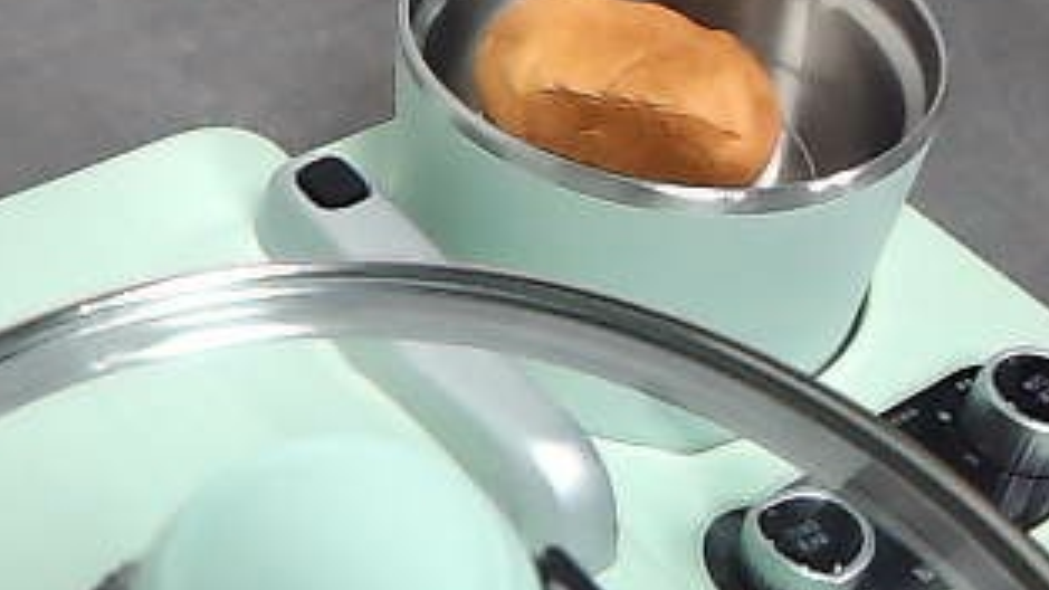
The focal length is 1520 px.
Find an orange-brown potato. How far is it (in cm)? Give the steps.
Pixel: (631, 88)
Opposite edges: (478, 51), (781, 123)
Size in the image = √((781 − 478)² + (123 − 51)²) = 311 px
Real size ≈ 9.0 cm
Depth = focal length × real size / size in the image = 1520 × 9.0 / 311 = 44.0 cm
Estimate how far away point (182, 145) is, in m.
0.498
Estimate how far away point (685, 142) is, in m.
0.434
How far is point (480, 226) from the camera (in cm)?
43.1
